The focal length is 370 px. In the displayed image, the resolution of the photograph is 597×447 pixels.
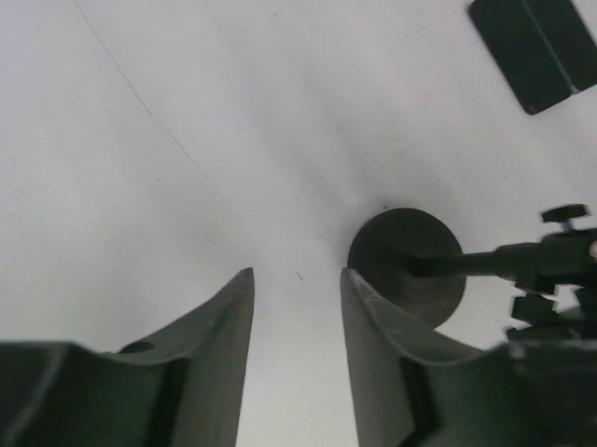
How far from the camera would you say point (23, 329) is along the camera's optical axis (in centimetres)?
26.4

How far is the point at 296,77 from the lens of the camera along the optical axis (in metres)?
0.351

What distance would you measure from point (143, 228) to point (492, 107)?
1.244 ft

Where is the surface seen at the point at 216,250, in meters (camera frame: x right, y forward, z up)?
(-0.071, 0.305, -0.020)

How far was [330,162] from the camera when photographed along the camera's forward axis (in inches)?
13.49

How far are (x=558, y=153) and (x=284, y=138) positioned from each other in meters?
0.314

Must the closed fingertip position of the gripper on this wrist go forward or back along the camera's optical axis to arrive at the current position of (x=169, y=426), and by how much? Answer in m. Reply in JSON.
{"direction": "back", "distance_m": 0.089}

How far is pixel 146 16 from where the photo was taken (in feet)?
1.082

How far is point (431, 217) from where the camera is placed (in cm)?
34.2

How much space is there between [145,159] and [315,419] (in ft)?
0.849

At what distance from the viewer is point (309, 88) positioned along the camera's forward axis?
1.156 feet

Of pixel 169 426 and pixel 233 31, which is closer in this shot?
pixel 169 426

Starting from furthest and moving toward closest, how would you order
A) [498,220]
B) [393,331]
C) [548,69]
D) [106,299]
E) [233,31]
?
[548,69]
[498,220]
[233,31]
[106,299]
[393,331]

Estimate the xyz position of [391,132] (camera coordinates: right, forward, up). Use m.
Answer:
(0.089, 0.363, 0.094)

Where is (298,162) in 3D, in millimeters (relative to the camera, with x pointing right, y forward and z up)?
(-3, 336, 59)

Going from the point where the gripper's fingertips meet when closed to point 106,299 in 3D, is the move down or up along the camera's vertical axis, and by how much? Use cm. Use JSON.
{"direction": "down", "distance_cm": 3.9}

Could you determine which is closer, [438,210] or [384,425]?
[384,425]

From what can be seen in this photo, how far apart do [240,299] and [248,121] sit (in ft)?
0.826

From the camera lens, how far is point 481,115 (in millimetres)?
393

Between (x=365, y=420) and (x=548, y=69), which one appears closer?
(x=365, y=420)

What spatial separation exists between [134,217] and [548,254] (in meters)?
0.283

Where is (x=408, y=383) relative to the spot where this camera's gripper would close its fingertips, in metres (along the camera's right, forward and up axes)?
(0.018, -0.095, -0.006)

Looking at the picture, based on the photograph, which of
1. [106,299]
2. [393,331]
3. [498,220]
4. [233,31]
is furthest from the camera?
[498,220]

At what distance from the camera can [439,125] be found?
14.88 inches

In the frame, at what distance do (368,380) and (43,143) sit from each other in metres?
0.320

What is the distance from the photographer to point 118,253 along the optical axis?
287 millimetres

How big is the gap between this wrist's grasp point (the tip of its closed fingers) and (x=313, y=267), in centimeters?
17.3
